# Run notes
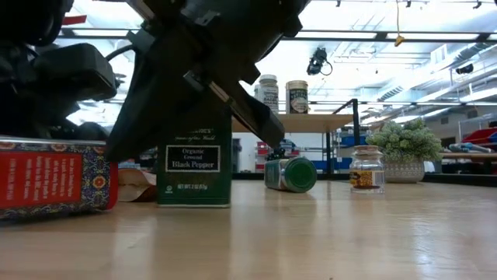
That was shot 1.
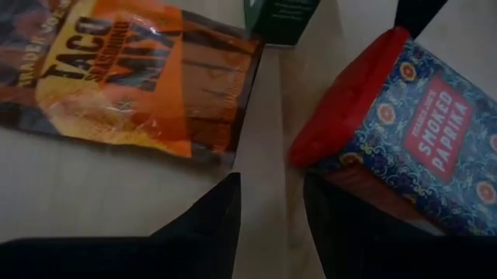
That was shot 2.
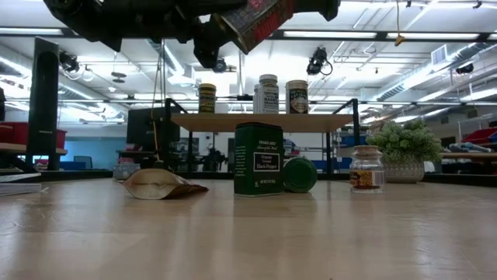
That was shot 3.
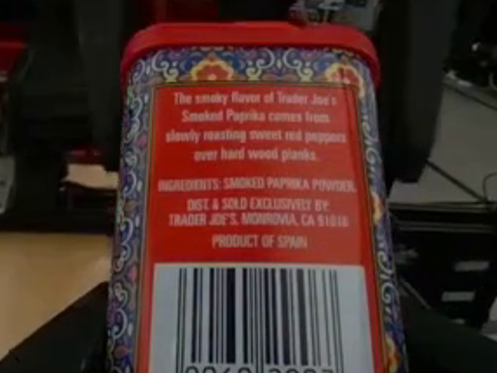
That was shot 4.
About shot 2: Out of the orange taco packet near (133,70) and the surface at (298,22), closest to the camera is the orange taco packet near (133,70).
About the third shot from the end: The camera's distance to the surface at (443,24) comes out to 19 cm.
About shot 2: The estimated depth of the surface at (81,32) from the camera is 11 cm.
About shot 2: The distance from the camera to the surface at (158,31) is 11 cm.
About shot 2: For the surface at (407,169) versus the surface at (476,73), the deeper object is the surface at (476,73).
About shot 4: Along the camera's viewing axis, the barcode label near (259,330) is 8 cm out.
